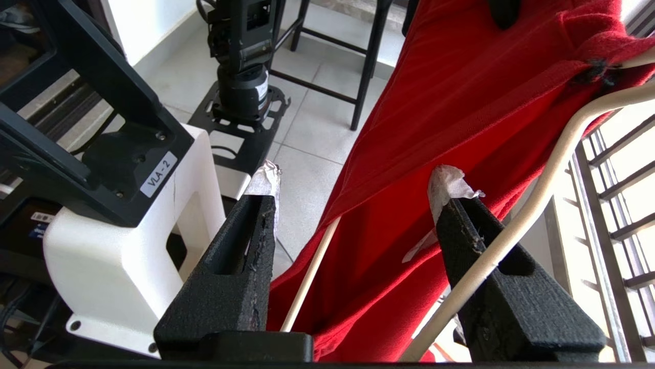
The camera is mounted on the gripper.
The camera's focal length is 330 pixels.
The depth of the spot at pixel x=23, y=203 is 43.0 centimetres.
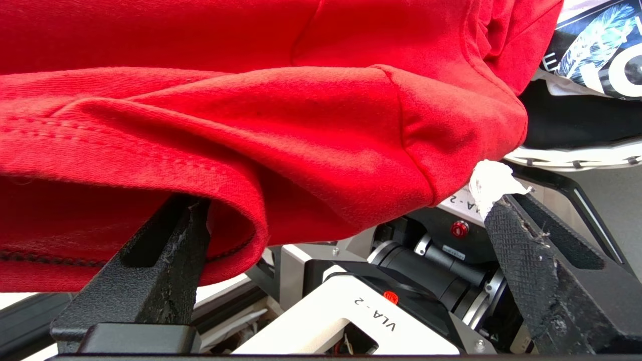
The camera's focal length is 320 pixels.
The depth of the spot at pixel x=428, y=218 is 60.9 centimetres.
